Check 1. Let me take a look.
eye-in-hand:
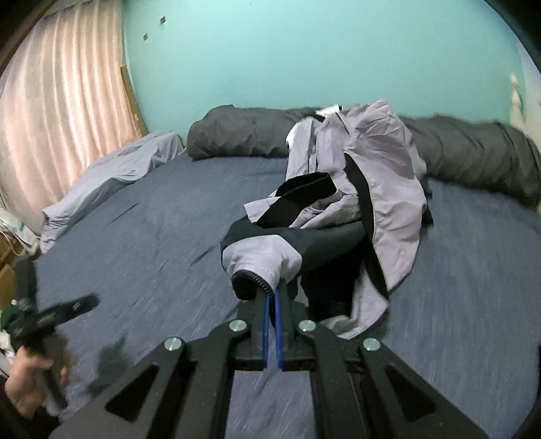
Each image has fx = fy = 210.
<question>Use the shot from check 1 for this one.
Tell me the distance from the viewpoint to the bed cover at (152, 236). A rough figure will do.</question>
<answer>56 centimetres</answer>
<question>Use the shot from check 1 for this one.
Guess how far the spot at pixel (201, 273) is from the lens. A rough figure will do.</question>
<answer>42 centimetres</answer>
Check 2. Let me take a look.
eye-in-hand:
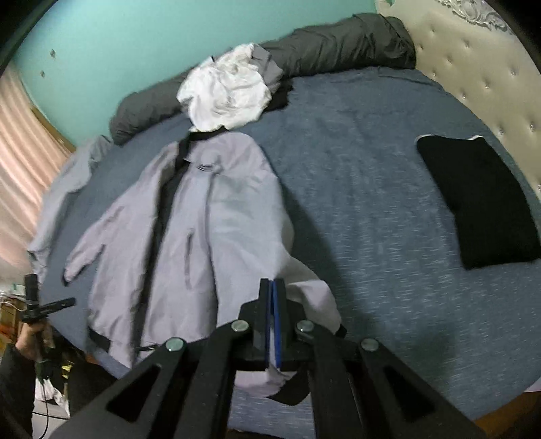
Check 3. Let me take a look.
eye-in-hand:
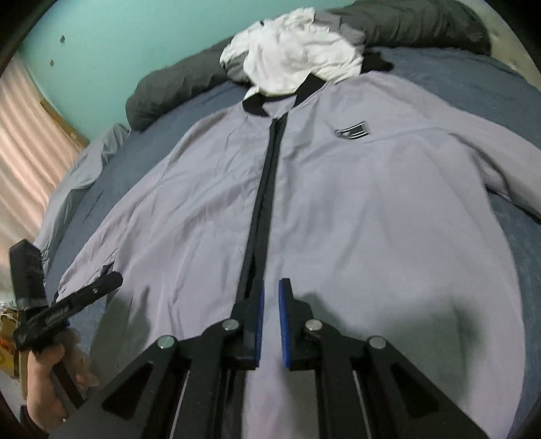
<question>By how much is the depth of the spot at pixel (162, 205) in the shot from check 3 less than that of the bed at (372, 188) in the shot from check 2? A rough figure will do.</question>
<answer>6 centimetres</answer>
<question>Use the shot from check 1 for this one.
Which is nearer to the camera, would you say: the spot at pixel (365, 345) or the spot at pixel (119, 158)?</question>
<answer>the spot at pixel (365, 345)</answer>
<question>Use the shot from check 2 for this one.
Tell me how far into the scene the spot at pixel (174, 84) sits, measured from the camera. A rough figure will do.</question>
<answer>81 centimetres</answer>
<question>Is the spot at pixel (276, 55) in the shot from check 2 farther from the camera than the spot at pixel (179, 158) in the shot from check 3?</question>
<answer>yes</answer>
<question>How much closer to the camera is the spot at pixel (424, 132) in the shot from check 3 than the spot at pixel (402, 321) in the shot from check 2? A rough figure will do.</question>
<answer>6 centimetres</answer>
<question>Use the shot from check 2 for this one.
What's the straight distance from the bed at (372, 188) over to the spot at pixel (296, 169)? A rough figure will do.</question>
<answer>17 centimetres</answer>
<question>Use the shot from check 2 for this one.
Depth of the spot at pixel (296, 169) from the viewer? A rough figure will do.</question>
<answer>44 centimetres</answer>
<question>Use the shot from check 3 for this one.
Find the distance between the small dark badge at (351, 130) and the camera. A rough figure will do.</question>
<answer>24 centimetres</answer>
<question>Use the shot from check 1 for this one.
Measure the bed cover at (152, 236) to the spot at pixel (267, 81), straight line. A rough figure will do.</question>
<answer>98 centimetres</answer>
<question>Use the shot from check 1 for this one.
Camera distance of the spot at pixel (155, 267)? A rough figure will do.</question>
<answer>45 centimetres</answer>
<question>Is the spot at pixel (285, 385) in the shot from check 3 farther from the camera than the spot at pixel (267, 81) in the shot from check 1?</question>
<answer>no</answer>
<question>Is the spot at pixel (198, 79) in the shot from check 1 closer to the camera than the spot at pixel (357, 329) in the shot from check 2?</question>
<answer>no</answer>
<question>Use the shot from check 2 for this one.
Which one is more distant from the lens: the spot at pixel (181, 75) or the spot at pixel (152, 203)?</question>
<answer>the spot at pixel (181, 75)</answer>
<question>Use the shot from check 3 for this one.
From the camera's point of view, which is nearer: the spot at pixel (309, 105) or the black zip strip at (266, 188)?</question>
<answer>the black zip strip at (266, 188)</answer>
